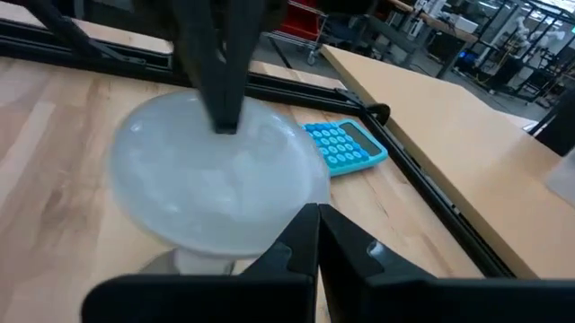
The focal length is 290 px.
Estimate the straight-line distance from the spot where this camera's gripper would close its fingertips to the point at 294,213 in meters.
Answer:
0.013

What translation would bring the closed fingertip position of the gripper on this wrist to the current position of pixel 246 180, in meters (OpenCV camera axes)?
(-0.028, -0.011, 0.009)

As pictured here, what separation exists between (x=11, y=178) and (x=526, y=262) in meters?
0.623

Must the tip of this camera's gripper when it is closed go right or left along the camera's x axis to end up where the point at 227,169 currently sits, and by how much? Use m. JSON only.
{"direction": "left", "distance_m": 0.036}

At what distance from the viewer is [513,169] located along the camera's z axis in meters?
0.695

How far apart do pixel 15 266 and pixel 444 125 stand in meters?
0.833

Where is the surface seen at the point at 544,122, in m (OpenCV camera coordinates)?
(0.948, -0.149, 1.078)

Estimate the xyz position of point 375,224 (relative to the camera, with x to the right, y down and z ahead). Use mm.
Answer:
(111, 82, 381)

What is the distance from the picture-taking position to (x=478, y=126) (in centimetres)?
86.7

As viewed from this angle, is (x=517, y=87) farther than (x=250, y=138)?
Yes

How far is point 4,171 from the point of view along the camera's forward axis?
0.849 feet

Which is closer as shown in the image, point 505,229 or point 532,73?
point 505,229

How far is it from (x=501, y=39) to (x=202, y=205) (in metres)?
5.838

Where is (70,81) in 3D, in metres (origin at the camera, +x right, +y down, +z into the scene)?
(-0.295, -0.109, 0.388)

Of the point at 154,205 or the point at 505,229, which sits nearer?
the point at 154,205

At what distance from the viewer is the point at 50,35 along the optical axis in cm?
41.1

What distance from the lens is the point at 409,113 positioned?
28.63 inches

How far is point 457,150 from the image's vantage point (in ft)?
2.148

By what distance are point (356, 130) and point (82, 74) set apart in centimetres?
43.0

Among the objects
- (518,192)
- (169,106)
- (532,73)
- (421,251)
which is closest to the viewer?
(169,106)

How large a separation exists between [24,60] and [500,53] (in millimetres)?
5762

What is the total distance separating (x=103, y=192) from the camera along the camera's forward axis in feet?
0.913

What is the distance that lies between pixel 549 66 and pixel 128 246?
231.16 inches

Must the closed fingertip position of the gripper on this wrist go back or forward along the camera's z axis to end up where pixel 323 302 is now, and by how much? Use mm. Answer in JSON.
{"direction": "forward", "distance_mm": 146}

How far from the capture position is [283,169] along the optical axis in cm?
12.6

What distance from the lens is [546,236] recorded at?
1.630ft

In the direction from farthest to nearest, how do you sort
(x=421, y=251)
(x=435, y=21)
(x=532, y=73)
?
(x=532, y=73)
(x=435, y=21)
(x=421, y=251)
